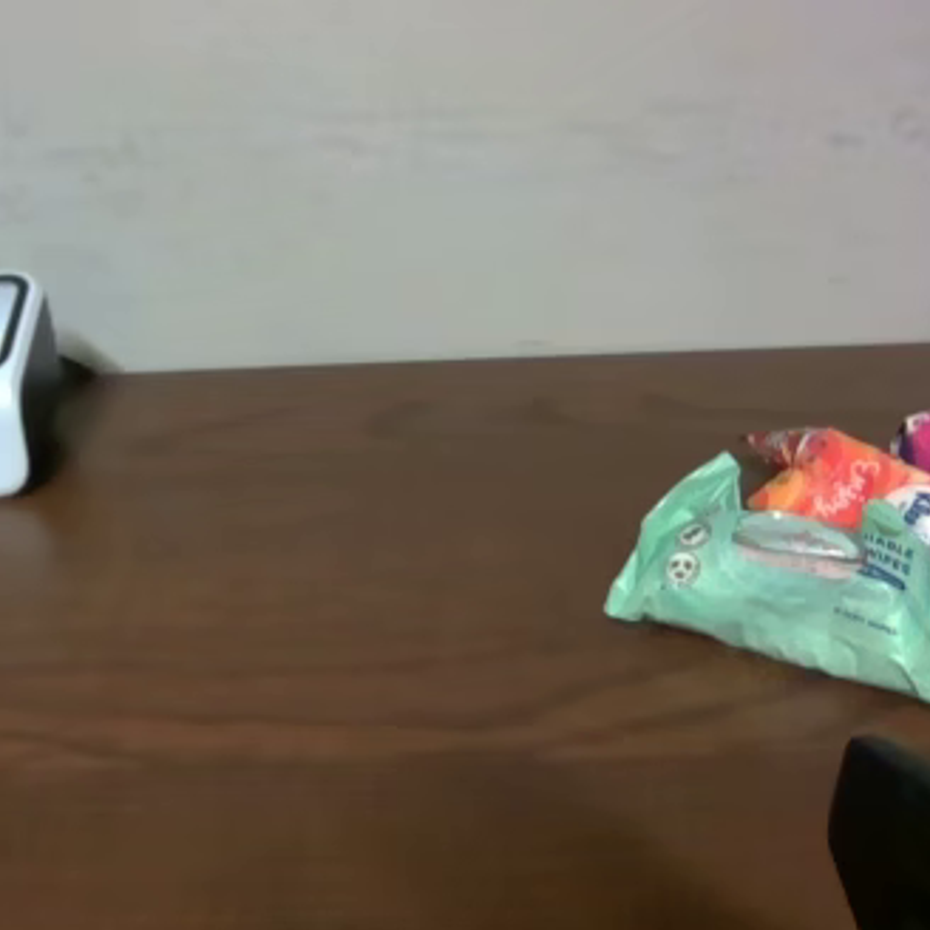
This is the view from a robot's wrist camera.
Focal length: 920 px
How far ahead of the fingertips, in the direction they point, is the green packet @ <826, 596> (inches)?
8.5 inches.

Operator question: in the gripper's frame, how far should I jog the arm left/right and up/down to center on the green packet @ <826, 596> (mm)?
172 millimeters to the right; 95 millimeters down.

